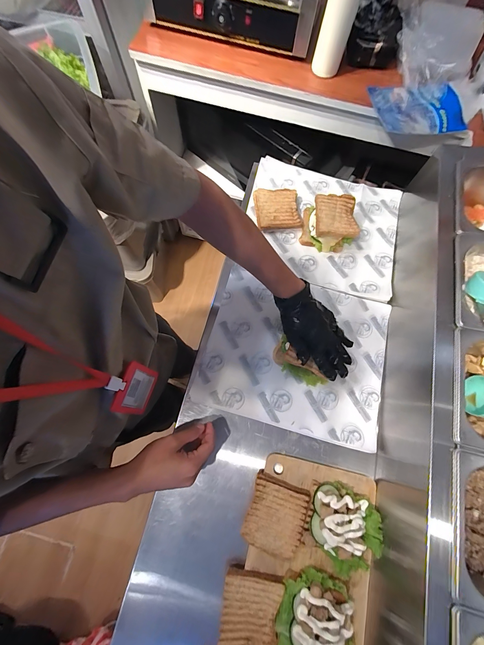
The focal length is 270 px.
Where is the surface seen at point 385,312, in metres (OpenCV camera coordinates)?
(0.309, -0.022, 0.583)

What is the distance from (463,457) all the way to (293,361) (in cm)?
26.6

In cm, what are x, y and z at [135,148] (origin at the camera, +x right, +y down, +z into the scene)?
(-10.5, -17.2, 26.7)

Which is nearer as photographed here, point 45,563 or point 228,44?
point 228,44

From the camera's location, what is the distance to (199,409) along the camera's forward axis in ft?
1.676

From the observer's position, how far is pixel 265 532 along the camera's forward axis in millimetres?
439

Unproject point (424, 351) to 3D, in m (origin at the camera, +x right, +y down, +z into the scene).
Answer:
(0.358, 0.057, 0.531)

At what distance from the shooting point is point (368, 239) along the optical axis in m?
0.636

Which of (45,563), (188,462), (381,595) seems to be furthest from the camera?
(45,563)

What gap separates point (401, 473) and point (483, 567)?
142 mm

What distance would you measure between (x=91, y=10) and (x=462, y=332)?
1088 millimetres

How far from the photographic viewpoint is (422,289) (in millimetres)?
600

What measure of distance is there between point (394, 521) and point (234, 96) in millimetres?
1039

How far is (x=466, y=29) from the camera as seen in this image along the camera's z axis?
24.41 inches

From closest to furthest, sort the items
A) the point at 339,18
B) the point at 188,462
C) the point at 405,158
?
the point at 188,462
the point at 339,18
the point at 405,158

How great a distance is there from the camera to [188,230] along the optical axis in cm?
148.4

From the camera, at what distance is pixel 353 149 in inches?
41.32

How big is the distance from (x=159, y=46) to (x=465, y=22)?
732 millimetres

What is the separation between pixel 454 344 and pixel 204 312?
1.155 metres

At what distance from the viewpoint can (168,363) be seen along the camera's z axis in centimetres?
59.0

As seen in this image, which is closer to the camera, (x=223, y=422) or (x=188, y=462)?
(x=188, y=462)

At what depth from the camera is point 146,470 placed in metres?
0.369

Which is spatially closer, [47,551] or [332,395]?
[332,395]
